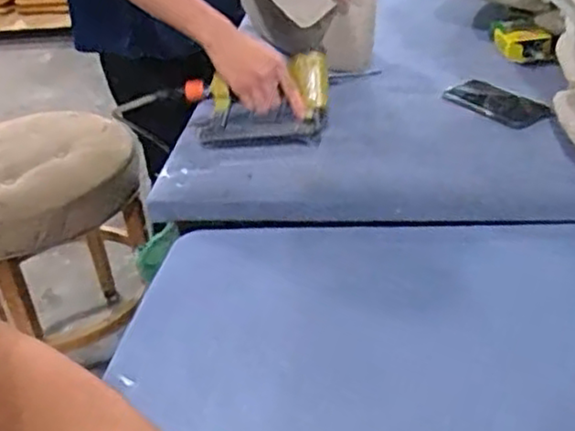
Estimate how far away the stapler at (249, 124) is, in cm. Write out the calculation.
Edges: (208, 97), (328, 97)
Actual size across the line of sight ≈ 18.1 cm
Size in pixels = 328 - 208 = 120 px
Focal length ≈ 690 px
Distance = focal length * actual size / size in pixels = 690 * 18.1 / 120 = 104.1 cm
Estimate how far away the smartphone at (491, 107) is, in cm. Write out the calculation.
Edges: (451, 87), (542, 120)
Actual size across the line of sight ≈ 15.4 cm
Size in pixels = sqrt((542 - 451)^2 + (120 - 87)^2) = 97 px
Distance = focal length * actual size / size in pixels = 690 * 15.4 / 97 = 109.5 cm
